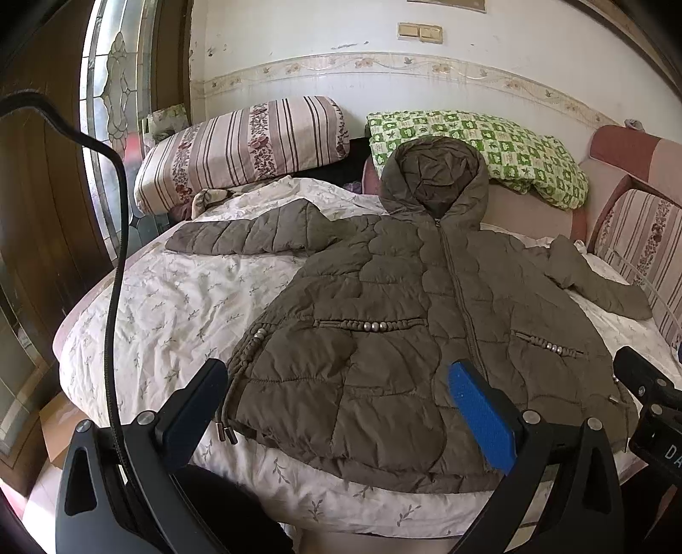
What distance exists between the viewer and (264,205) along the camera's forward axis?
0.711 m

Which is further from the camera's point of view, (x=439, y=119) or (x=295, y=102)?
(x=295, y=102)

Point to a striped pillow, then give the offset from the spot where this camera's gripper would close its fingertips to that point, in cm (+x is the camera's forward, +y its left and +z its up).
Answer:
(242, 144), offset (55.1, 29.5, 46.3)

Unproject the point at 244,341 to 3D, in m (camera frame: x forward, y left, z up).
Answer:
(0.275, 0.106, -0.064)

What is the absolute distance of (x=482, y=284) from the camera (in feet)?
1.286

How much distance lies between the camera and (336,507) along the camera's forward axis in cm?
16.2

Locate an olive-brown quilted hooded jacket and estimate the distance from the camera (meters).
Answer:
[408,323], 0.312 meters

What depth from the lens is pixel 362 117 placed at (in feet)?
2.877

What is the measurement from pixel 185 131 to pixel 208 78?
446 millimetres

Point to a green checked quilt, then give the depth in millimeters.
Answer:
(481, 149), 561 millimeters

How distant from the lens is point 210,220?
614 mm

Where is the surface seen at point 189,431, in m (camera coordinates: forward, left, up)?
(0.067, 0.050, -0.049)

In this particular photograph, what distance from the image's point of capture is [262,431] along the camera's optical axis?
19.7 centimetres

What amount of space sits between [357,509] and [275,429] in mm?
101

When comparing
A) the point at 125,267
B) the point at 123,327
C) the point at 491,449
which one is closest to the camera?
the point at 491,449

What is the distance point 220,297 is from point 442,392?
33.6 centimetres

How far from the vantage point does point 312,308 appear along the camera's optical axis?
1.085 ft

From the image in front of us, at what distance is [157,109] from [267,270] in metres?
1.002

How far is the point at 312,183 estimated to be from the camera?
77.0 cm

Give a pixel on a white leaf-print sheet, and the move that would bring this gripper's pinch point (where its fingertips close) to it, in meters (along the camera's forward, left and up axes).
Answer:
(170, 307), offset (0.221, 0.267, -0.001)

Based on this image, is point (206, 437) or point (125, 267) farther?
point (125, 267)
